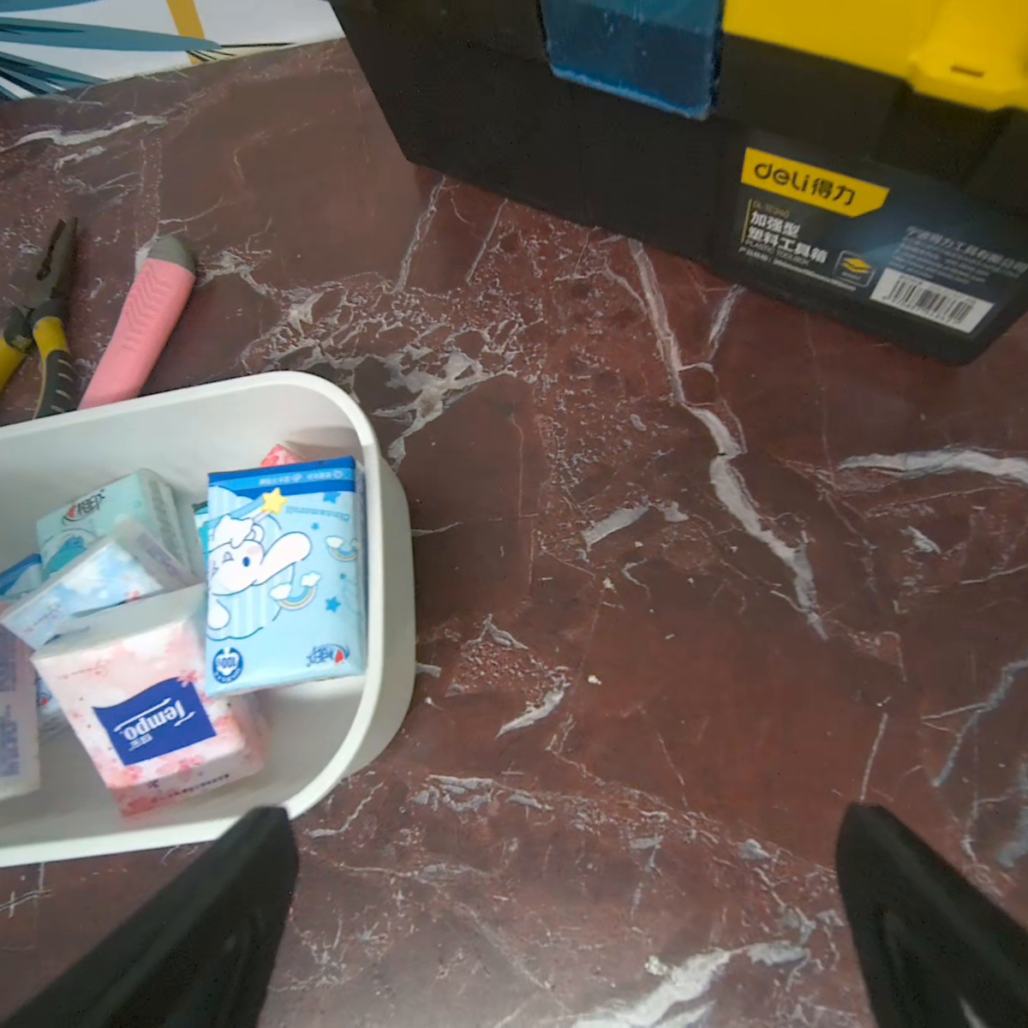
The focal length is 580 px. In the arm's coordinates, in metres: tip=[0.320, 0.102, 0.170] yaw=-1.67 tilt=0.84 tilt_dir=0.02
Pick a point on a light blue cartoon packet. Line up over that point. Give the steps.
Light blue cartoon packet: pixel (282, 516)
Going straight down, the gripper lands at: (614, 780)
Gap right in the picture: about -0.113 m
Gap up in the picture: about 0.083 m
Picture right, in the arm's axes = (cos(yaw), sin(yaw)) = (cos(-1.67), sin(-1.67)) = (-0.099, -0.995)
Picture up, in the arm's axes = (-sin(yaw), cos(yaw)) = (0.995, -0.099)
Move = gap right * picture right + gap up * picture up = -0.113 * (-0.099, -0.995) + 0.083 * (0.995, -0.099) = (0.094, 0.104) m
Target = tip + move = (0.320, 0.102) + (0.094, 0.104) = (0.414, 0.206) m
Distance to move = sqrt(0.094^2 + 0.104^2) = 0.140 m
Lined up before the move (within 0.02 m)? 0.140 >= 0.02, so no
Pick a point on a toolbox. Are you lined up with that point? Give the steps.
Toolbox: pixel (887, 158)
Going straight down, the gripper lands at: (614, 780)
Gap right in the picture: about 0.099 m
Gap up in the picture: about 0.180 m
Picture right, in the arm's axes = (cos(yaw), sin(yaw)) = (cos(-1.67), sin(-1.67)) = (-0.099, -0.995)
Picture up, in the arm's axes = (-sin(yaw), cos(yaw)) = (0.995, -0.099)
Move = gap right * picture right + gap up * picture up = 0.099 * (-0.099, -0.995) + 0.180 * (0.995, -0.099) = (0.169, -0.116) m
Target = tip + move = (0.320, 0.102) + (0.169, -0.116) = (0.489, -0.014) m
Distance to move = sqrt(0.169^2 + (-0.116)^2) = 0.205 m
Lined up (within 0.02 m)? 0.205 >= 0.02, so no
